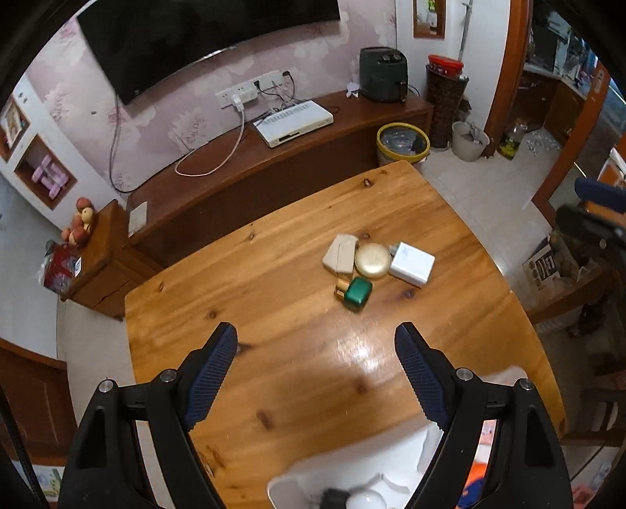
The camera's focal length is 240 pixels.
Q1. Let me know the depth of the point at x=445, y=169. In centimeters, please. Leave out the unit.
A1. 122.4

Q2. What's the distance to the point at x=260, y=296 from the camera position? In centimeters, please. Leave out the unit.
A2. 34.9

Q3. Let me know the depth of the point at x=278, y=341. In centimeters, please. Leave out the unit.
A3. 31.6

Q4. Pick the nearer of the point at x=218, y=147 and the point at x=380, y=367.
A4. point at x=380, y=367

